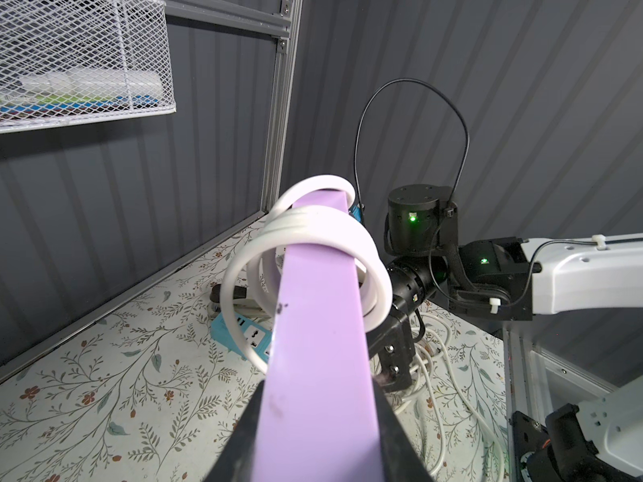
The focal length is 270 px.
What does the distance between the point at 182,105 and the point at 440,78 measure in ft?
1.615

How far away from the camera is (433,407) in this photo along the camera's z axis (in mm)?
489

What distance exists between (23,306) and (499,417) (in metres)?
0.813

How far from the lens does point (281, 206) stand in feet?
0.508

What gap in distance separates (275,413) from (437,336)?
0.612m

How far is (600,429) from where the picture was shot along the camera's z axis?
1.123 feet

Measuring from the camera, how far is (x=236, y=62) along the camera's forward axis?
0.549 metres

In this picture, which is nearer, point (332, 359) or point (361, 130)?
point (332, 359)

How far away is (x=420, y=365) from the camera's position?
1.725 ft

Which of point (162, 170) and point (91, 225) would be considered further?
point (162, 170)

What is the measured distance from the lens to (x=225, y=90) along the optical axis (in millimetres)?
555

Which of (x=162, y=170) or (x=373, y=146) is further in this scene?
(x=373, y=146)

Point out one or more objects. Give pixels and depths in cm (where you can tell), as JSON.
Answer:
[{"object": "white cord", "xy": [304, 236]}, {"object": "blue power strip", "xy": [248, 336]}, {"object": "purple power strip", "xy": [318, 354], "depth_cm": 8.1}]

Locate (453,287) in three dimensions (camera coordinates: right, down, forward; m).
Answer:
(0.140, 0.047, 0.290)

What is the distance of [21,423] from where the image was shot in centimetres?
34.5

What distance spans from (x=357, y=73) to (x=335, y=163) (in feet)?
0.651

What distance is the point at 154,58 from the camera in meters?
0.304

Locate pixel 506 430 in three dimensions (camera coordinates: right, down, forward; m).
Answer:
(0.330, 0.318, 0.491)
